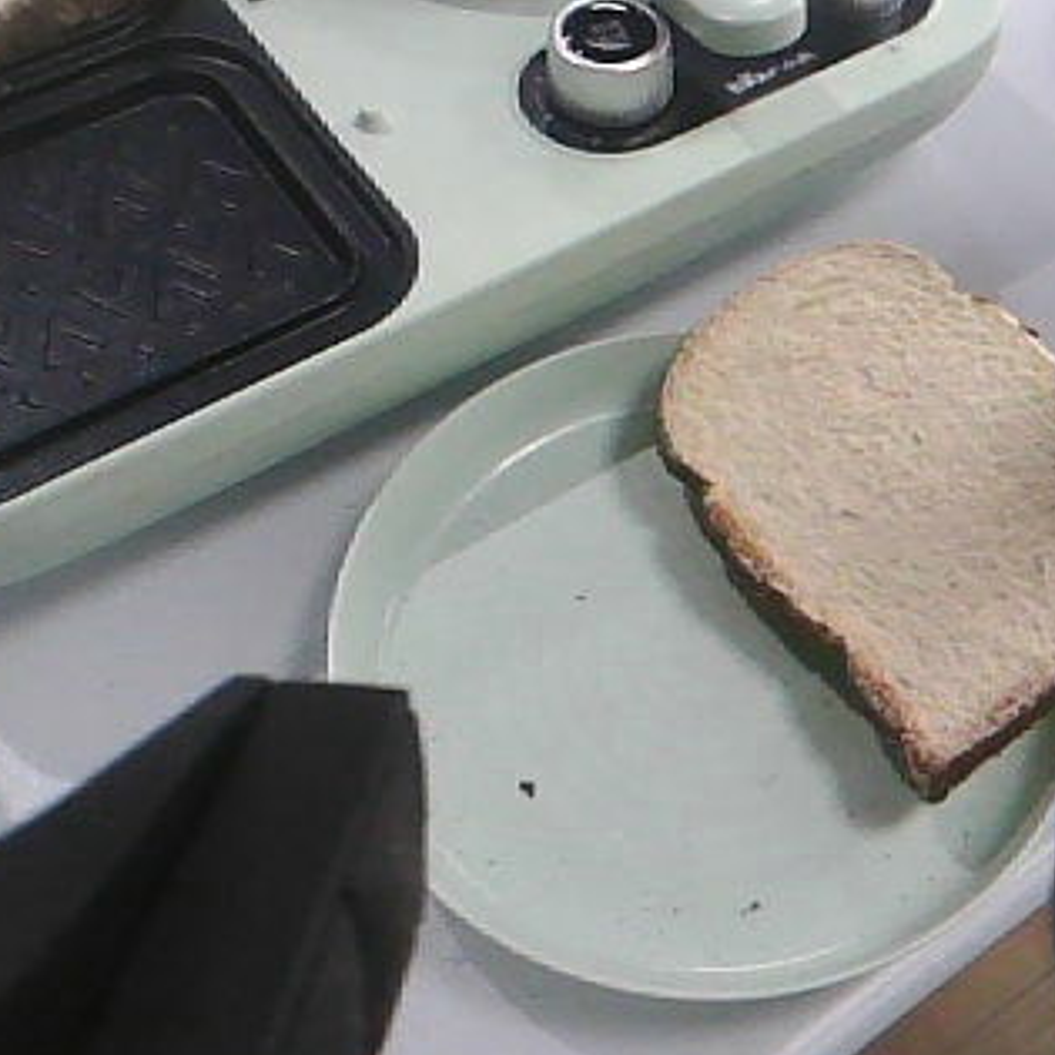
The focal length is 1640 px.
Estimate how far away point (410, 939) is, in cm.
11.5
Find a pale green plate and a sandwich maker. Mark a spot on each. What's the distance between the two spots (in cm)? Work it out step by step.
Pale green plate: at (671, 815), depth: about 39.2 cm
Sandwich maker: at (25, 306), depth: about 41.0 cm
Gap in the image plane: about 20.2 cm
Depth gap = 41.0 - 39.2 = 1.8 cm
Distance = sqrt(gap in the image plane^2 + depth gap^2) = sqrt(20.2^2 + 1.8^2) = 20.3 cm
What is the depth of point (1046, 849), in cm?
39.1
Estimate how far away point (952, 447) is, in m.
0.421
